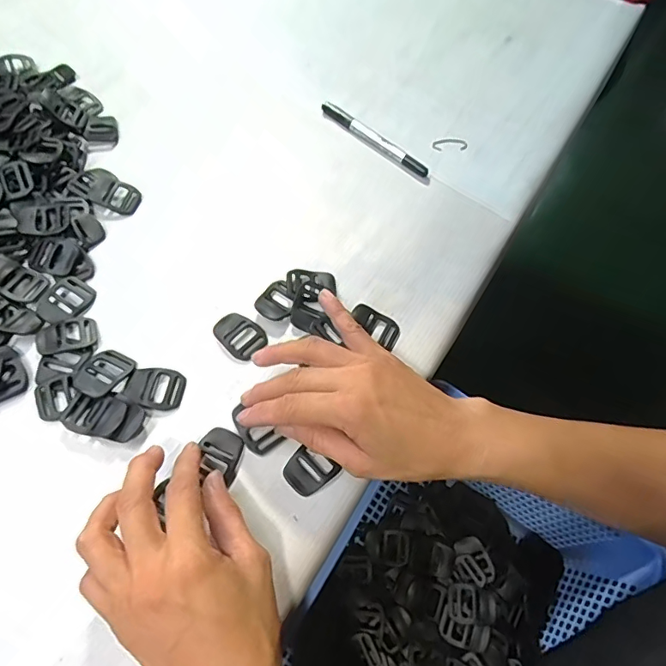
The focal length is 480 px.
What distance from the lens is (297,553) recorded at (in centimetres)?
28.7

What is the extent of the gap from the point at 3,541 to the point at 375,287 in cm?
29.7

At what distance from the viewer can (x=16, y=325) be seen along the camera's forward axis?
341mm

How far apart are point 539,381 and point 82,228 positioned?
0.718 metres

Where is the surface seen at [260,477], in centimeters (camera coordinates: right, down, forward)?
(-4.6, 9.2, 30.6)

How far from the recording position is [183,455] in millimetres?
280

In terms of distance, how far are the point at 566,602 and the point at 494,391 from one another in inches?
18.07

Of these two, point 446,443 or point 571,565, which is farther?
point 571,565

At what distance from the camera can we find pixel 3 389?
12.32 inches

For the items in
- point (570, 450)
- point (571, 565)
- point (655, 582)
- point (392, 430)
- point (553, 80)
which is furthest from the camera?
point (553, 80)

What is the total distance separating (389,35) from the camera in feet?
1.835

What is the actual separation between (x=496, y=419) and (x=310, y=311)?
15.2cm

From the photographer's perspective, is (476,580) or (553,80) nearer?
(476,580)

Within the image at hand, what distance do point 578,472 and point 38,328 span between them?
37.2 cm

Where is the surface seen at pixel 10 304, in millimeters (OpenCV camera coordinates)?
(-236, -21, 349)

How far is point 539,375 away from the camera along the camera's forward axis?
0.809 m

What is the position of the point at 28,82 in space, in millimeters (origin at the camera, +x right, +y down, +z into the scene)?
(-295, -243, 464)

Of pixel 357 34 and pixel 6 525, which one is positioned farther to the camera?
pixel 357 34

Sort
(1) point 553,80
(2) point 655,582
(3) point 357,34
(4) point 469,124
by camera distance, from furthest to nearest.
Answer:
(1) point 553,80 → (3) point 357,34 → (4) point 469,124 → (2) point 655,582

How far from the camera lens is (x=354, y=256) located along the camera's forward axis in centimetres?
40.5

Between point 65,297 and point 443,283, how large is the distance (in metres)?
0.294

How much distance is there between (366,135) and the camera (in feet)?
1.528

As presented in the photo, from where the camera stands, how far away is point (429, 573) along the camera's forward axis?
411 millimetres
